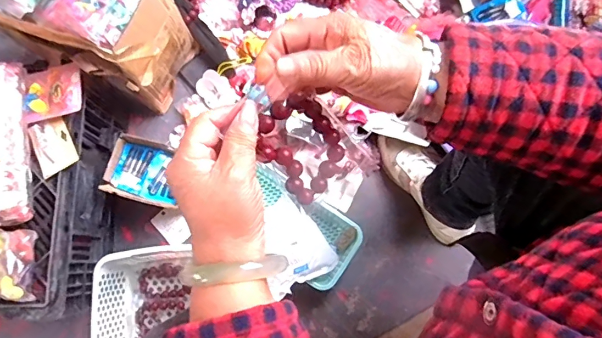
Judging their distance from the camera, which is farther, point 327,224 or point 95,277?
point 327,224

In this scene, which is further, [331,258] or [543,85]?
[331,258]

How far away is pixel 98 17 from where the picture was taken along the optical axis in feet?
1.930

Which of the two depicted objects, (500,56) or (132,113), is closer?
(500,56)

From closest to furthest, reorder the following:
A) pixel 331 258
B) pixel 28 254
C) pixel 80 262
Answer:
pixel 28 254, pixel 80 262, pixel 331 258

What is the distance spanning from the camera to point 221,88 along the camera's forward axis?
842 mm

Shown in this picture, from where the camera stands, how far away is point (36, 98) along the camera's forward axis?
25.62 inches

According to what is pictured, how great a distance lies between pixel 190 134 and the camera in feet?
0.966

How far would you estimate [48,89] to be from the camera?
2.138 ft

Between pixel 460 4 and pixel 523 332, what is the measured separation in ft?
2.620

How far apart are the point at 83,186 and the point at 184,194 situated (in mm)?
506

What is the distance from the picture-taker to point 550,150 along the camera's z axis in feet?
1.022

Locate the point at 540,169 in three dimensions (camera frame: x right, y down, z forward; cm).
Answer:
(18.0, 0.0, 33.0)

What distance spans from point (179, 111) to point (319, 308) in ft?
1.514

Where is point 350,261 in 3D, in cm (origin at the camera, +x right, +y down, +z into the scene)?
(8.8, 16.3, 77.1)

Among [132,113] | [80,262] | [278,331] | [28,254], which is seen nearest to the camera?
[278,331]

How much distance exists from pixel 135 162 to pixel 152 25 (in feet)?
0.745

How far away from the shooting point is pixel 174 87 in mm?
873

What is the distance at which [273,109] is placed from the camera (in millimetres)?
321

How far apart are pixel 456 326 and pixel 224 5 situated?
77.6 cm

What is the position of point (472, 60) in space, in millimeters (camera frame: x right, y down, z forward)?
(115, -73, 295)

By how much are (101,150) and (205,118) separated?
1.746ft

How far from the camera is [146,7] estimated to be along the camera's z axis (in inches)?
25.32
